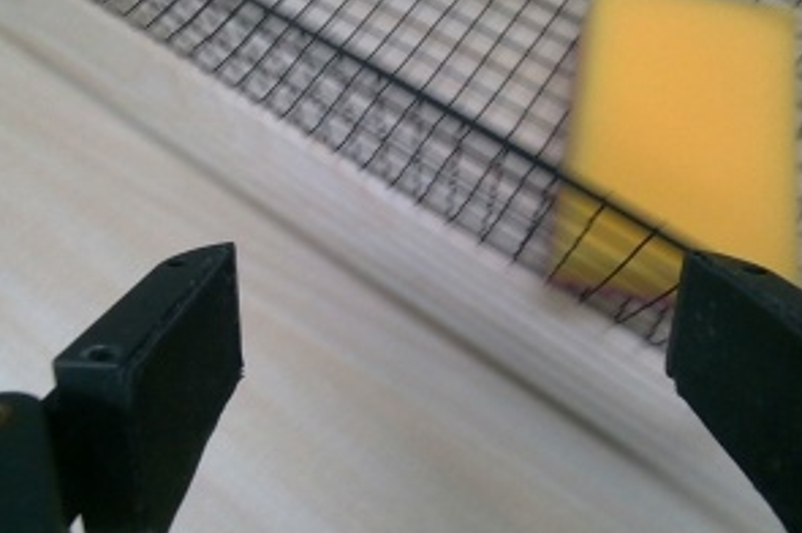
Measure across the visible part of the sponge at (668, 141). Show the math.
True span ≈ 7.3 cm
Edge pixels: (569, 141), (795, 141)
Apparent span = 795 - 569 = 226 px
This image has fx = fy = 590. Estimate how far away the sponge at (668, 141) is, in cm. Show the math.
Depth = focal length × true span / apparent span = 590 × 7.3 / 226 = 19.1 cm
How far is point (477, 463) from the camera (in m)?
0.188
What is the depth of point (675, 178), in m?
0.189
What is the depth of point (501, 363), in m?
0.198
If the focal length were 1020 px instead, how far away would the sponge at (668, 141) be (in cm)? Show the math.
Depth = focal length × true span / apparent span = 1020 × 7.3 / 226 = 32.9 cm
